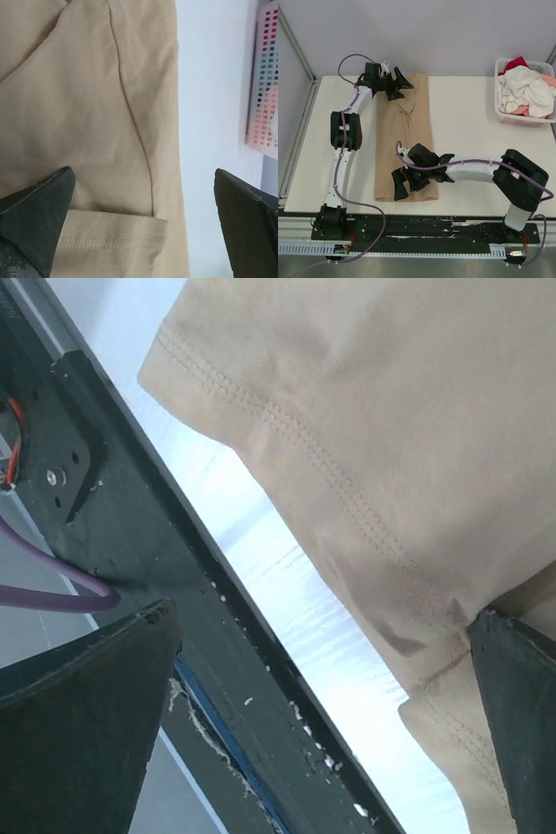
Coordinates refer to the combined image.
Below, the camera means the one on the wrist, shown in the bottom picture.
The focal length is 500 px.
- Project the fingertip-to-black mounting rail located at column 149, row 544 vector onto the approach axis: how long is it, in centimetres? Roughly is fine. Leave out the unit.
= 8
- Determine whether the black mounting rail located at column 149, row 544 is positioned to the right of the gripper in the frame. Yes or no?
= no
